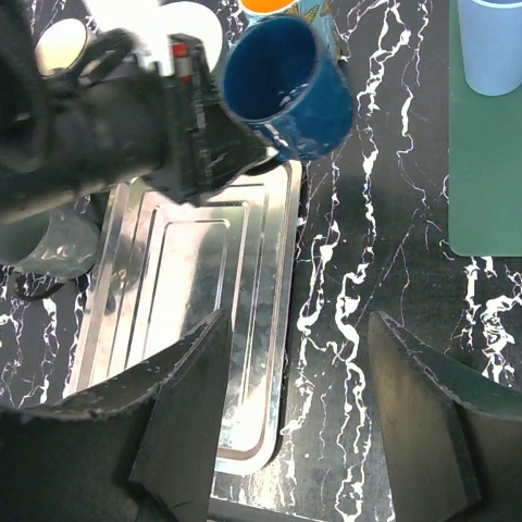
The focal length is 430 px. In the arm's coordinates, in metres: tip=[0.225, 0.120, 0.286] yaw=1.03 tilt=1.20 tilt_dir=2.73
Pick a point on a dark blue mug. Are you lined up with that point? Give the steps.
Dark blue mug: pixel (284, 86)
Going straight down, the gripper lands at: (395, 370)
Offset right in the image ≈ -0.059 m
Offset up in the image ≈ 0.227 m
Image right, in the arm's axes = (cos(yaw), sin(yaw)) = (cos(1.03), sin(1.03)) = (0.515, 0.857)
Image up, in the arm's axes = (-sin(yaw), cos(yaw)) = (-0.857, 0.515)
Move = offset right × image right + offset up × image up = -0.059 × (0.515, 0.857) + 0.227 × (-0.857, 0.515) = (-0.225, 0.066) m
Target = tip + move = (0.225, 0.120) + (-0.225, 0.066) = (0.000, 0.186) m
Distance to move = √((-0.225)² + 0.066²) = 0.234 m
Lined up (within 0.02 m)? 0.234 ≥ 0.02, so no
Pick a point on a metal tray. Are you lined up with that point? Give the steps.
Metal tray: pixel (175, 263)
Going straight down, the gripper lands at: (395, 370)
Offset right in the image ≈ -0.244 m
Offset up in the image ≈ 0.129 m
Image right, in the arm's axes = (cos(yaw), sin(yaw)) = (cos(1.03), sin(1.03)) = (0.515, 0.857)
Image up, in the arm's axes = (-sin(yaw), cos(yaw)) = (-0.857, 0.515)
Move = offset right × image right + offset up × image up = -0.244 × (0.515, 0.857) + 0.129 × (-0.857, 0.515) = (-0.236, -0.143) m
Target = tip + move = (0.225, 0.120) + (-0.236, -0.143) = (-0.011, -0.023) m
Distance to move = √((-0.236)² + (-0.143)²) = 0.276 m
Lined up (within 0.02 m)? 0.276 ≥ 0.02, so no
